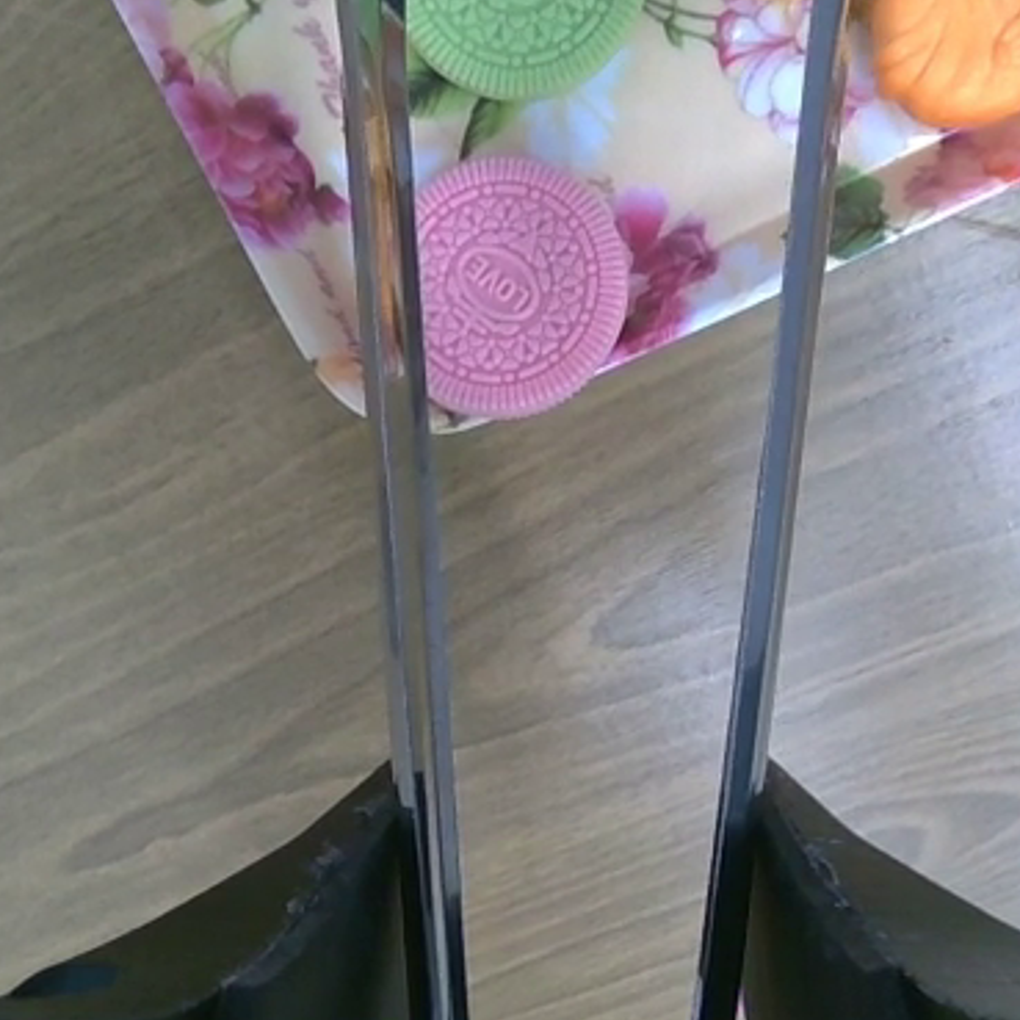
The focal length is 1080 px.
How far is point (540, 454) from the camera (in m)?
0.215
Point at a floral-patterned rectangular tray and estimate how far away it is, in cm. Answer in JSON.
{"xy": [681, 128], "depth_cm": 19.0}
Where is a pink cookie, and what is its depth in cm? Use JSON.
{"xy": [521, 247], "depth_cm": 18.6}
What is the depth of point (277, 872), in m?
0.100
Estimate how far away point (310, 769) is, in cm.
24.1
